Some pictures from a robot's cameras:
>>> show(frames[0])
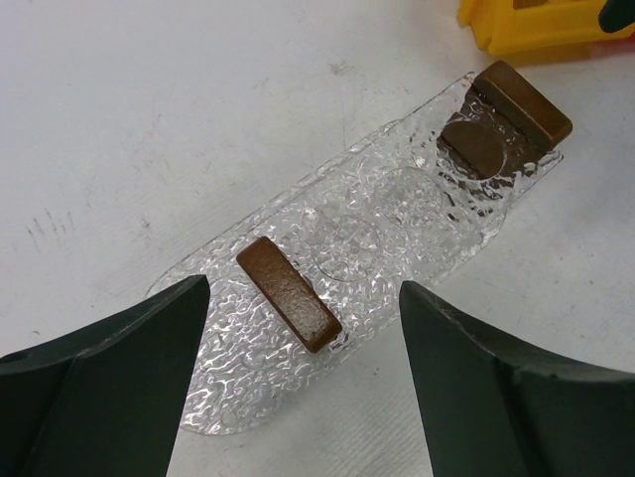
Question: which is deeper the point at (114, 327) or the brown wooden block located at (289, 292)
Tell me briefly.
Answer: The brown wooden block located at (289, 292) lies farther out.

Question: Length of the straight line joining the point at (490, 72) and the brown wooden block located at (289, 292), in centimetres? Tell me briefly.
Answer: Straight line: 16.9 centimetres.

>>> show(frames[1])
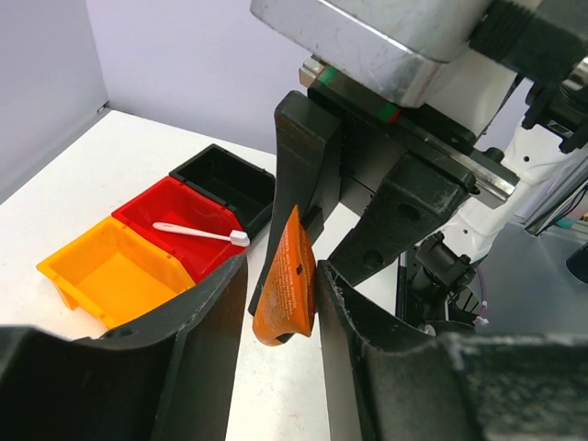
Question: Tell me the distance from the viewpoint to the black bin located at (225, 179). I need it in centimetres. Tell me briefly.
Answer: I'd say 71.5 centimetres.

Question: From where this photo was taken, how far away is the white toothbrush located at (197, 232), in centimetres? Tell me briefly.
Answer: 59.9 centimetres or so.

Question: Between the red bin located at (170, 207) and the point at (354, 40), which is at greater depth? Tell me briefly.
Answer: The red bin located at (170, 207) is the more distant one.

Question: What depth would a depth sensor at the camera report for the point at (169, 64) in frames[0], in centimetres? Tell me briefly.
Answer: 31.0 centimetres, roughly.

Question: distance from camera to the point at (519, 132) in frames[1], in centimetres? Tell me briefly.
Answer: Approximately 41.0 centimetres.

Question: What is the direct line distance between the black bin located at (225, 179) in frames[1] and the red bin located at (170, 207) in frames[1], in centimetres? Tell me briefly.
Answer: I'd say 12.4 centimetres.

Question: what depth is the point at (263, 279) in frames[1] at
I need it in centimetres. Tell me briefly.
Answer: Close to 17.1 centimetres.

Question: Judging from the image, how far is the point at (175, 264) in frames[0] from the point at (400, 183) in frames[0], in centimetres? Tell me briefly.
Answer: It's about 16.7 centimetres.

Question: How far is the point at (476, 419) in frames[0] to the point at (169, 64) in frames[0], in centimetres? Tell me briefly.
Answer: Somewhere around 32.9 centimetres.

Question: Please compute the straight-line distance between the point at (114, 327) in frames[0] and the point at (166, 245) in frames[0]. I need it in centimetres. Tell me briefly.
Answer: Close to 18.2 centimetres.

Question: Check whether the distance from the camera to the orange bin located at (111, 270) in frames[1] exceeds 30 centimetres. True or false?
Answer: True

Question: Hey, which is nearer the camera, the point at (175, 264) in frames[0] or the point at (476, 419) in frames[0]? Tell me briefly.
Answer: the point at (476, 419) in frames[0]

